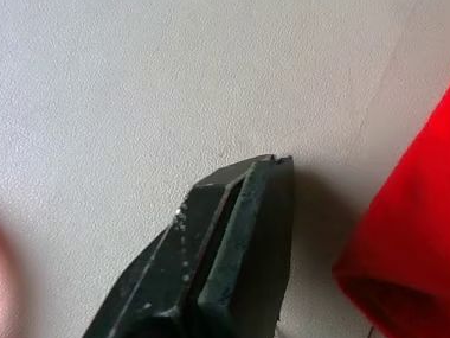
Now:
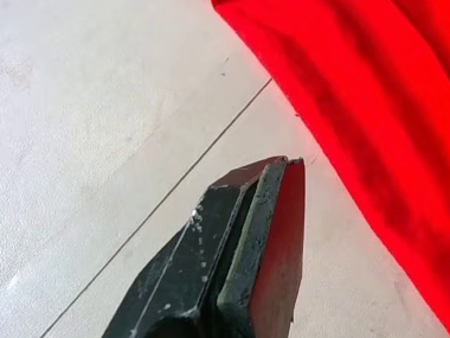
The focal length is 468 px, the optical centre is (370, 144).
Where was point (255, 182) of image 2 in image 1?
on the gripper
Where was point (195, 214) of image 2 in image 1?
on the gripper
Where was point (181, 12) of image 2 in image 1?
out of view
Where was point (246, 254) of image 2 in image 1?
on the gripper
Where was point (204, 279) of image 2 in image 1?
on the gripper
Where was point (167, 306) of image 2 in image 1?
on the gripper
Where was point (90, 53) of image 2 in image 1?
out of view
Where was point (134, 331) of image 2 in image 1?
on the gripper
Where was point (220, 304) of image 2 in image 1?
on the gripper
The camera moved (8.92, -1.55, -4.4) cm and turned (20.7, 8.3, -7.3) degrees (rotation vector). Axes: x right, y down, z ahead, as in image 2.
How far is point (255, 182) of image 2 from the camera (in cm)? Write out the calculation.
Match in image 1: it moves with the camera, so can't triangulate
Depth ≈ 7.7 cm
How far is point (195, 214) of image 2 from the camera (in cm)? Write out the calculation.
Match in image 1: it moves with the camera, so can't triangulate
Depth ≈ 7.1 cm
